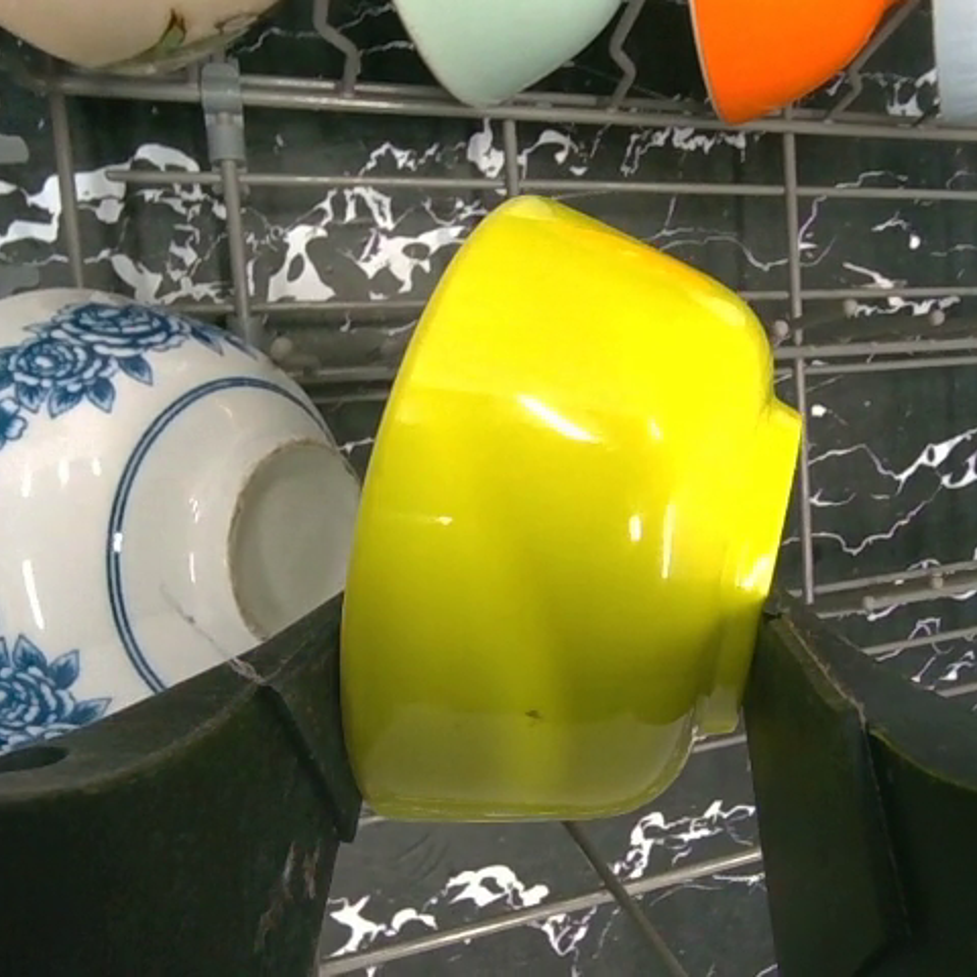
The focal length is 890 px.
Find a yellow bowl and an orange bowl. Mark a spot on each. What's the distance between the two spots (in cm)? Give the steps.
Yellow bowl: pixel (585, 452), depth ≈ 11.3 cm
Orange bowl: pixel (776, 45), depth ≈ 25.4 cm
Difference across the image ≈ 13.6 cm
Depth difference = 25.4 − 11.3 = 14.1 cm
Straight-line distance = √(difference across the image² + depth difference²) = √(13.6² + 14.1²) = 19.6 cm
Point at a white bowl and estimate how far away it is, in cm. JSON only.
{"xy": [106, 489], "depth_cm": 16.1}
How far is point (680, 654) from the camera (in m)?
0.122
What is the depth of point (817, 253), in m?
0.380
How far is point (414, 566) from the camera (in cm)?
11.1
